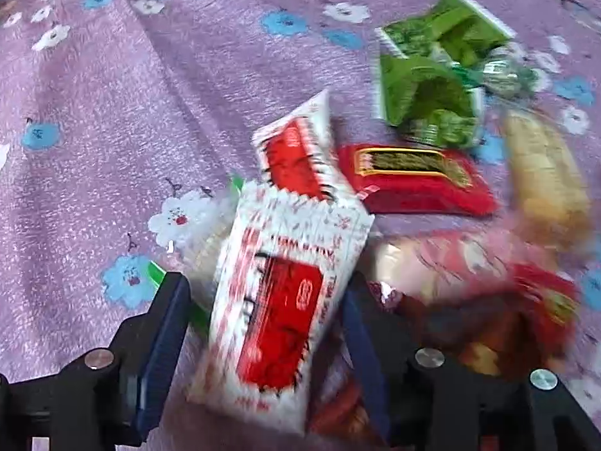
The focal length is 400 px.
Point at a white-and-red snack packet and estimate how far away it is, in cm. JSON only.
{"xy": [293, 249], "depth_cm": 11.0}
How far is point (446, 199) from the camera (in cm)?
14.0
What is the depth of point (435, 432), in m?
0.054
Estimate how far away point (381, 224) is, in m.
0.146
